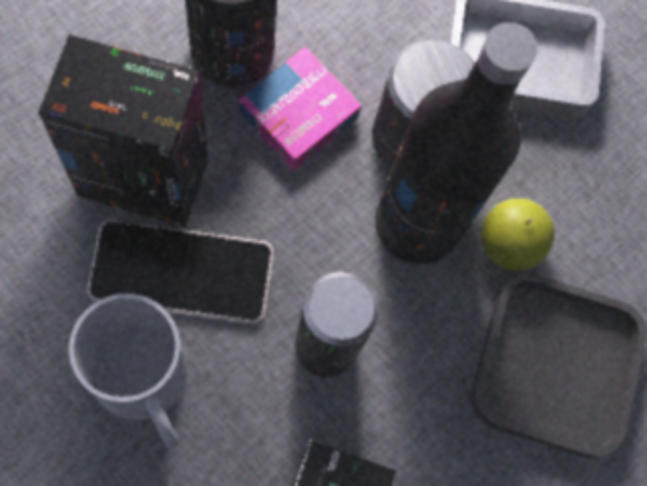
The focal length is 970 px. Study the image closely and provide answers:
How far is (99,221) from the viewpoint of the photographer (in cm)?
81.6

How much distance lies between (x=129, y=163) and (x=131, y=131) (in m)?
0.050

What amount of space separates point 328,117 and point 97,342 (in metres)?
0.272

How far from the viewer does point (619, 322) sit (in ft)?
2.696

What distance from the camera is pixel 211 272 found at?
80.2 centimetres

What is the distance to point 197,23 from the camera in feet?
2.541

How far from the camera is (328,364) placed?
0.733 m

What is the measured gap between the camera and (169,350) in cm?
78.3

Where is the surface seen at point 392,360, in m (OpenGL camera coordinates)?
(0.057, -0.097, -0.799)

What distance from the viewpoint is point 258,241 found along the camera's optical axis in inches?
32.02

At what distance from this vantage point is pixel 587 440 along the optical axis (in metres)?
0.788

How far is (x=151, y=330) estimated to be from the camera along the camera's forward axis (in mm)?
787

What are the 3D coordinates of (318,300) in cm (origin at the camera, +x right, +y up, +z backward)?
(-0.4, -4.0, -67.2)

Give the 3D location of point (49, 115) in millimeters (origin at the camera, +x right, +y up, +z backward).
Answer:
(-189, 88, -666)

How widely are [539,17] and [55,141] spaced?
1.479ft
